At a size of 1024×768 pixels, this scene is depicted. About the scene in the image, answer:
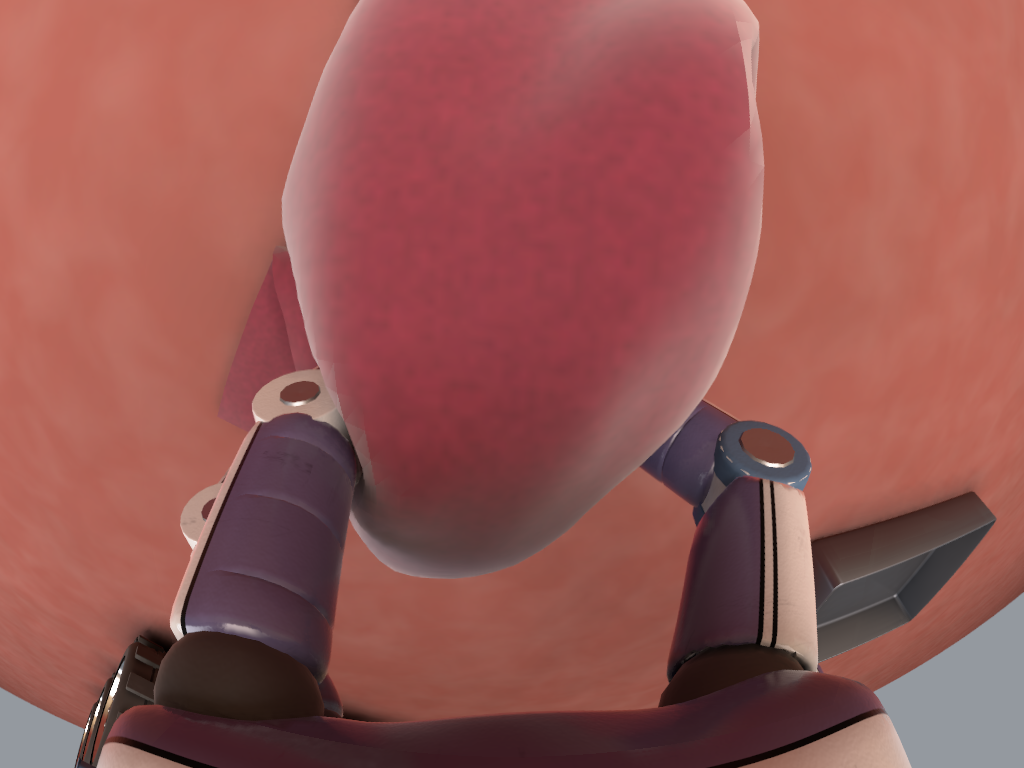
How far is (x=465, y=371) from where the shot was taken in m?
0.064

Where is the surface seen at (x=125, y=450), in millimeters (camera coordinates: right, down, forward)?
(-203, 35, 190)

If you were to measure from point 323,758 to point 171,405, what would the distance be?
0.210 metres

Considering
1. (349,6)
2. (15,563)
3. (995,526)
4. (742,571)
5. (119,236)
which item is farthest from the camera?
(995,526)

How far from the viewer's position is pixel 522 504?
7.5 centimetres

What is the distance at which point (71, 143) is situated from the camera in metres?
0.111

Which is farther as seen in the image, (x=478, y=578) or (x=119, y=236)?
(x=478, y=578)

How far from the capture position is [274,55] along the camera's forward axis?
11.4 cm

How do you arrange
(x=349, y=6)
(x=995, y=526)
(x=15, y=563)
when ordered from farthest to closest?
(x=995, y=526) > (x=15, y=563) > (x=349, y=6)

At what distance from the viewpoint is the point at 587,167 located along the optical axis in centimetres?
5.7

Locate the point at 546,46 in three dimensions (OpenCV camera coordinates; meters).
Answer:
(0.005, -0.052, 0.060)

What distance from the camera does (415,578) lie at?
0.257m

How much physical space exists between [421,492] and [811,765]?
2.35 inches

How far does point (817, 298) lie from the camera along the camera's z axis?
0.598ft

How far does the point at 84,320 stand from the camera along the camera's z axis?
151mm

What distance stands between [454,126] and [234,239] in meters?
0.127

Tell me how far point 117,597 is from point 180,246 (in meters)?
0.325

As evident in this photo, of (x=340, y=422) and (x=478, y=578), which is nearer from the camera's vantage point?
(x=340, y=422)

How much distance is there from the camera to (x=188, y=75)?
0.365 ft

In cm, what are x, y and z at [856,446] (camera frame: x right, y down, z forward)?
(21.5, 3.9, 24.1)

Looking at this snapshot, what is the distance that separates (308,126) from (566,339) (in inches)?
2.20

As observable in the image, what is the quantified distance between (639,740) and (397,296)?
5.8 cm

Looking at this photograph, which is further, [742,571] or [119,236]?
[119,236]
